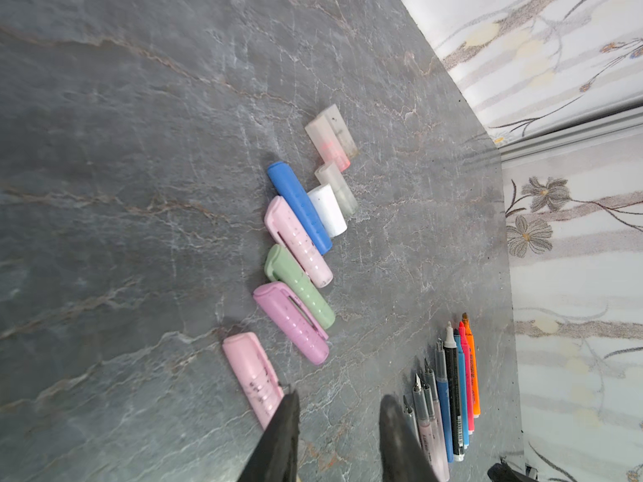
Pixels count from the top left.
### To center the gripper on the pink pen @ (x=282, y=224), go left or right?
Left

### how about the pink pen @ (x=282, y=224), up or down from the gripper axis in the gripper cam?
Up

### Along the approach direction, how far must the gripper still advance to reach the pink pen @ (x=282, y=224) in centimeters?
About 8.0 centimetres

